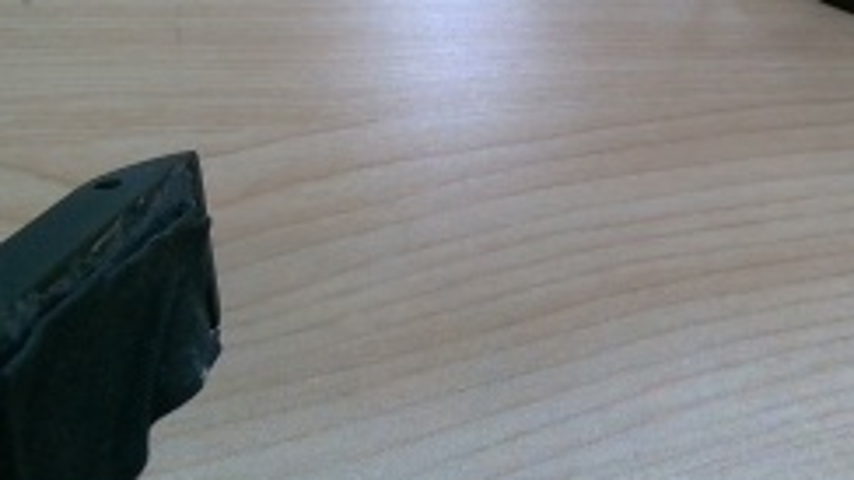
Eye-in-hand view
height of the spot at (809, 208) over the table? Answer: ~0 mm
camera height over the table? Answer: ~120 mm
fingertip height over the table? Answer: ~38 mm
